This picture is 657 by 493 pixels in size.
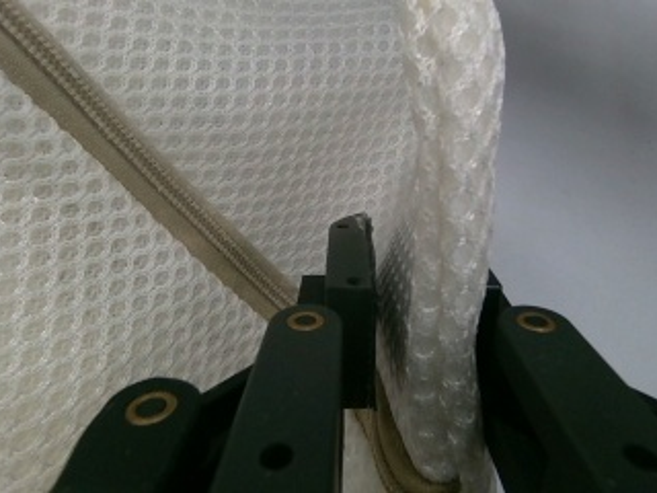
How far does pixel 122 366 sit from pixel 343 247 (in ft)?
0.254

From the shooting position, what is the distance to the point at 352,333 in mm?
82

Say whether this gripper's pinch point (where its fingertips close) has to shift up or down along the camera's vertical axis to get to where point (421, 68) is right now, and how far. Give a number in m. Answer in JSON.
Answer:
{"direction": "up", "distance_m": 0.029}

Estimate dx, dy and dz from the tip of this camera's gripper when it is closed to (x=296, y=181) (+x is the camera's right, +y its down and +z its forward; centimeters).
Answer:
(-2.6, -2.6, 5.3)

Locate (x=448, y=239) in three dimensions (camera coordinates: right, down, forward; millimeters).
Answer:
(19, -1, 68)

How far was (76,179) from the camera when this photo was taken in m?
0.124

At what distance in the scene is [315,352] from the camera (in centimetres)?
6.6

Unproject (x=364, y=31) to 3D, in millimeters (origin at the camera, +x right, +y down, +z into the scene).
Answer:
(14, -80, 166)

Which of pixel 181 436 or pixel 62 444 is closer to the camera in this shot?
pixel 181 436

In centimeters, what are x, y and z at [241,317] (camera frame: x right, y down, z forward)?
(-3.0, 2.4, 15.5)

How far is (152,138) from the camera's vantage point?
5.23 inches

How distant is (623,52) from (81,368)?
0.261m

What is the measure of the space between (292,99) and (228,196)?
0.040 m

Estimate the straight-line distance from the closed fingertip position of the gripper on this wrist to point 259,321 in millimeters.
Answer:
67

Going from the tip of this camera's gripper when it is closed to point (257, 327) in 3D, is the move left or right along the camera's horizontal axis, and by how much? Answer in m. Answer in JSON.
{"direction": "left", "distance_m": 0.040}

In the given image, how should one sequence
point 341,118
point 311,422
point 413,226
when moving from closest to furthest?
point 311,422, point 413,226, point 341,118

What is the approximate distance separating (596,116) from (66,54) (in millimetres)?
199

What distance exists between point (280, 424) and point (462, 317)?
0.034 m

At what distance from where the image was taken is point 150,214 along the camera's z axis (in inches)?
5.38

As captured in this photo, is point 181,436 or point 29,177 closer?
point 181,436

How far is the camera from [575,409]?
0.053 meters

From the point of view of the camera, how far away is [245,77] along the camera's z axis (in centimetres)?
14.5

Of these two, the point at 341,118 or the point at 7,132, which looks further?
the point at 341,118

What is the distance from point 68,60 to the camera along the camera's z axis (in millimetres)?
116

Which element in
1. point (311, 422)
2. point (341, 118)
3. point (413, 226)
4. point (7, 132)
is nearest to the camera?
point (311, 422)

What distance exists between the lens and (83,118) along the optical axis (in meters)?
0.121

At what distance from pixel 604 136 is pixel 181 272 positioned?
18.0 cm
